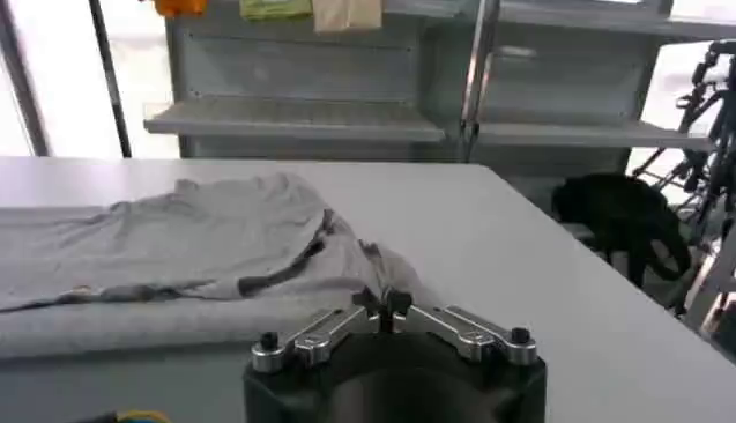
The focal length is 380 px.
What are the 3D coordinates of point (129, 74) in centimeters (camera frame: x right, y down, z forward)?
(-98.6, -56.6, 159.4)

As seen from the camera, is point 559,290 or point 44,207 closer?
point 559,290

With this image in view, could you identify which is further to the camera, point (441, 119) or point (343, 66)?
point (343, 66)

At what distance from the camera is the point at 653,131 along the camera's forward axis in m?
1.438

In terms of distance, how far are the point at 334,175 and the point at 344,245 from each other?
0.301m

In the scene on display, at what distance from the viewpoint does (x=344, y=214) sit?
0.491 metres

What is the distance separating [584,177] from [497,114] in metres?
0.422

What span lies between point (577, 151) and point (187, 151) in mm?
1657

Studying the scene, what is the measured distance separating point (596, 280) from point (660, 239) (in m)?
1.100

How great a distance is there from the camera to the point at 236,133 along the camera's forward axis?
1144 mm

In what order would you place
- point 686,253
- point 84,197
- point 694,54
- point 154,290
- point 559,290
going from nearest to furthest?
point 154,290 < point 559,290 < point 84,197 < point 686,253 < point 694,54

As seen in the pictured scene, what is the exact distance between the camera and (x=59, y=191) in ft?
1.636

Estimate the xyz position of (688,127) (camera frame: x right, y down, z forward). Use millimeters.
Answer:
(1408, -368, 1654)

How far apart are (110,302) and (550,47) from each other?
5.618 feet

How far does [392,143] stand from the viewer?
62.10 inches

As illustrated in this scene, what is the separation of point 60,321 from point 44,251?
0.123 m

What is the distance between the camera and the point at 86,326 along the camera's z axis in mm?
259

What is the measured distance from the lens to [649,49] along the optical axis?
1.570 meters

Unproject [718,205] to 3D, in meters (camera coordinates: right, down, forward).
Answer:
(1.418, -0.026, 1.515)

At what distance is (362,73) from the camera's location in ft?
4.873

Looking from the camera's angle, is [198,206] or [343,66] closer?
[198,206]

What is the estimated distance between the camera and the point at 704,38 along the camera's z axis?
127.7 cm

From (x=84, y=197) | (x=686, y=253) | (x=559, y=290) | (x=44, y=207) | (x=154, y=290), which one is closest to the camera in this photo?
(x=154, y=290)
